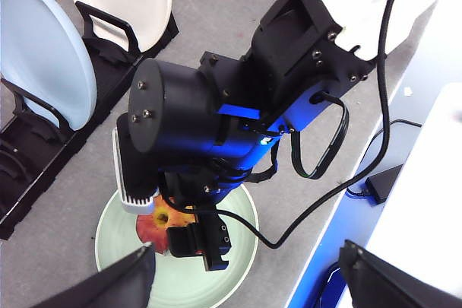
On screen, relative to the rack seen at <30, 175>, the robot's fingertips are lower.
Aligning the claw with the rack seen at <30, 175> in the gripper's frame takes 29.4 cm left and 8.2 cm down.
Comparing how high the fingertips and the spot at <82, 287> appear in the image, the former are higher.
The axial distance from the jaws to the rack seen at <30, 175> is 32.8 cm.
